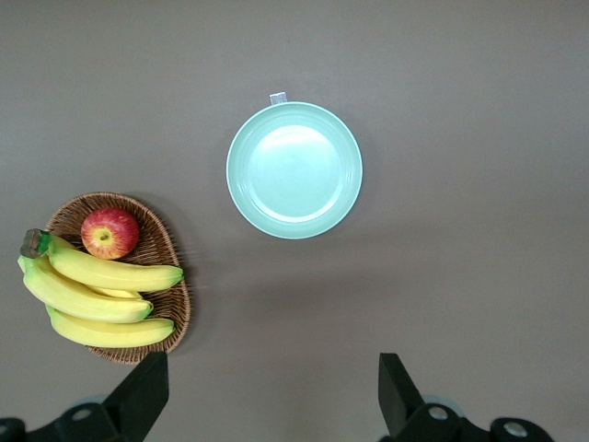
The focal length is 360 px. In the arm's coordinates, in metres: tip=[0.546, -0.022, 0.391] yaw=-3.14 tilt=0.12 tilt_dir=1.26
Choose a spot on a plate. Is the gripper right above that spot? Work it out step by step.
Plate: at (293, 158)
Spot straight below the gripper: (299, 215)
Error right in the picture ≈ -0.010 m
Error up in the picture ≈ 0.085 m
Picture right, in the arm's axes = (cos(yaw), sin(yaw)) = (cos(-3.14), sin(-3.14)) = (-1.000, -0.002)
Picture up, in the arm's axes = (-sin(yaw), cos(yaw)) = (0.002, -1.000)
Move = error right × picture right + error up × picture up = -0.010 × (-1.000, -0.002) + 0.085 × (0.002, -1.000) = (0.010, -0.085) m
Target = tip + move = (0.546, -0.022) + (0.010, -0.085) = (0.556, -0.107) m
Length of the move = √(0.010² + (-0.085)²) = 0.086 m
Lined up (within 0.02 m)? 0.086 ≥ 0.02, so no
